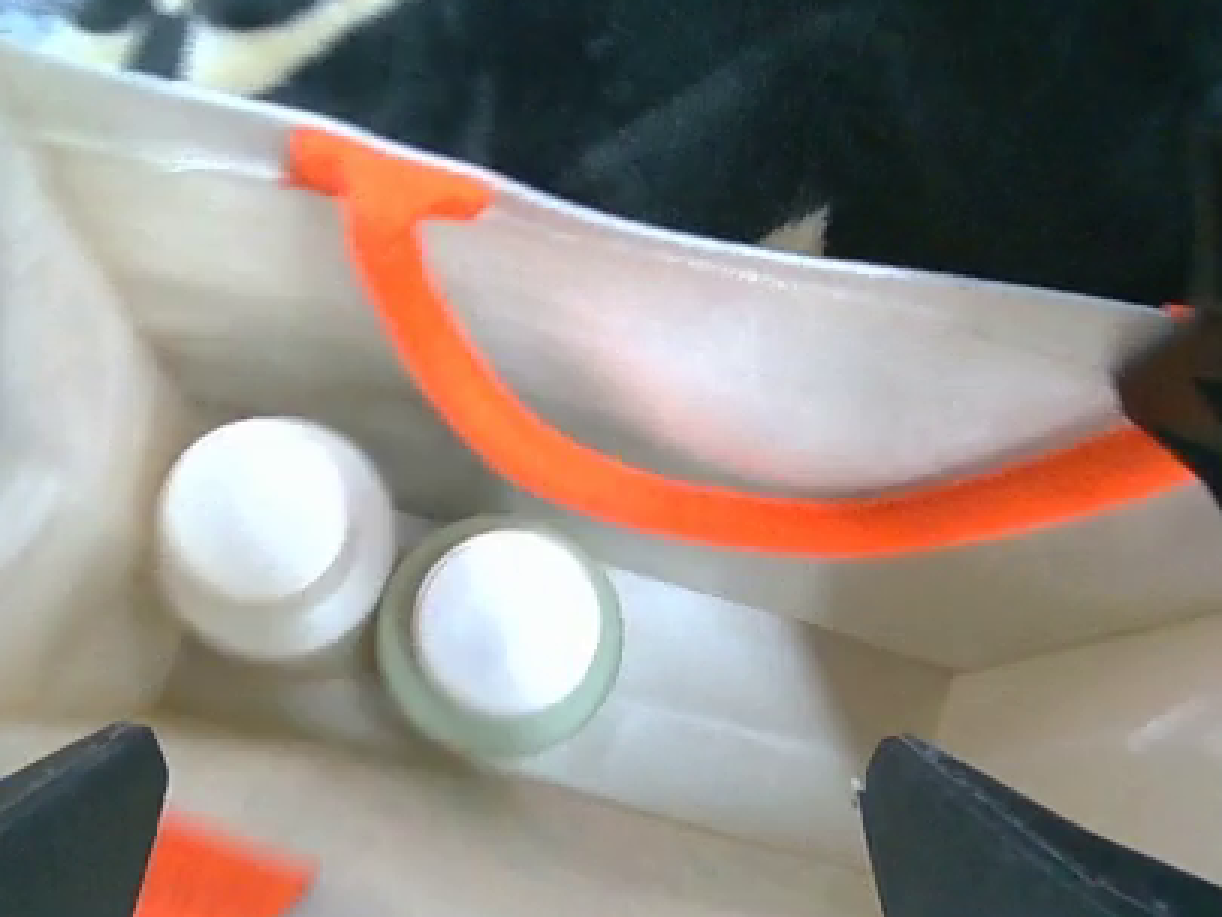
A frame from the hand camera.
need width of the cream bottle at column 273, row 535
Use centimeters. Roughly is fine. Number only.
=> 6
Roughly how far is the olive bottle at column 502, row 634 from the cream bottle at column 273, row 535 in the actual scene (centimeters)? Roughly is fine. Number only.
=> 6
What's the camera's distance to the olive bottle at column 502, row 634 (centimeters)? Roughly is fine. Number only.
=> 29
